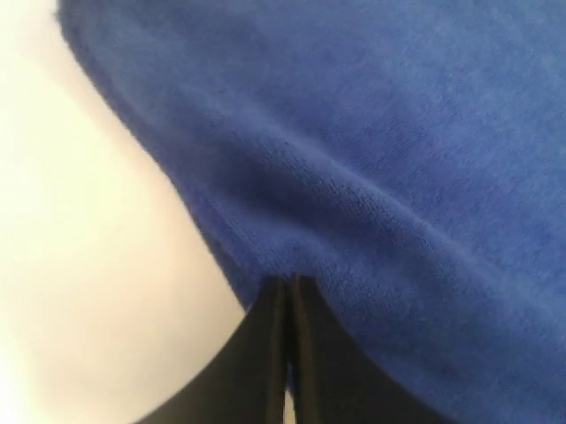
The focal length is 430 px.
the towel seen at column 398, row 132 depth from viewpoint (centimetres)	14.8
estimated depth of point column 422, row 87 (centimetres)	15.7
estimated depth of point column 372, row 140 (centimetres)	14.4
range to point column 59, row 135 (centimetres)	14.8
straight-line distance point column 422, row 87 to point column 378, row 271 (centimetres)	7.1
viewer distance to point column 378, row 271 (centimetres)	12.8
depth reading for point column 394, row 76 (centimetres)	15.5
